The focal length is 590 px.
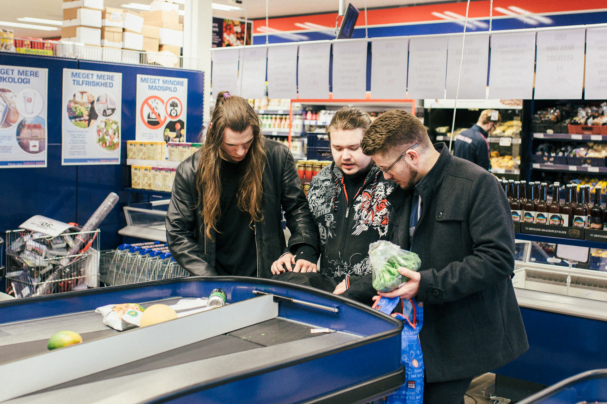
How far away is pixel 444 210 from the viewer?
1985mm

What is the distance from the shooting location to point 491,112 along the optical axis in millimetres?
8315

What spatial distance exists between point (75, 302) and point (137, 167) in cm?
344

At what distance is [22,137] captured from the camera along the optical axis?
15.5 feet

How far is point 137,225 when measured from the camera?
5.48 m

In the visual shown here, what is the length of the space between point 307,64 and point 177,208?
2.77 m

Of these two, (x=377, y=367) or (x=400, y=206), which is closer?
(x=377, y=367)

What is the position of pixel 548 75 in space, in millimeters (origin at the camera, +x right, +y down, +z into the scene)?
(1655, -857, 3940)

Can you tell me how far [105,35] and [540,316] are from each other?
4.93 m

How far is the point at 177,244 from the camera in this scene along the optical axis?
268 cm

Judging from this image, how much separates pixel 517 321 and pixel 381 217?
2.06 feet

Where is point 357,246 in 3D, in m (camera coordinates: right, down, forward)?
(0.21, 0.18, 2.34)

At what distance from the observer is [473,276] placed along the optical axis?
6.16ft

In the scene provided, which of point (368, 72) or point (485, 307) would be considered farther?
point (368, 72)

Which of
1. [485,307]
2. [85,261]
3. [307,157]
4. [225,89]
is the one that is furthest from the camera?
[307,157]

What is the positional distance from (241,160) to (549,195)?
2.17 metres

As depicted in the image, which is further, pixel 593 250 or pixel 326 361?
pixel 593 250

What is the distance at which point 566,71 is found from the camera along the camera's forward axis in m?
3.86

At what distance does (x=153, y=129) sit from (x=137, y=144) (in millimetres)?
389

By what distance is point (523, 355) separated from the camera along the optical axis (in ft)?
11.3

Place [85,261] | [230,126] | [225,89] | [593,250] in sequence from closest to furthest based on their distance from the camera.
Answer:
[230,126] < [593,250] < [85,261] < [225,89]

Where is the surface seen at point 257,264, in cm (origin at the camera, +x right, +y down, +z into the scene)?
(-22, 30, 284)

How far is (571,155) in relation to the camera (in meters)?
7.60
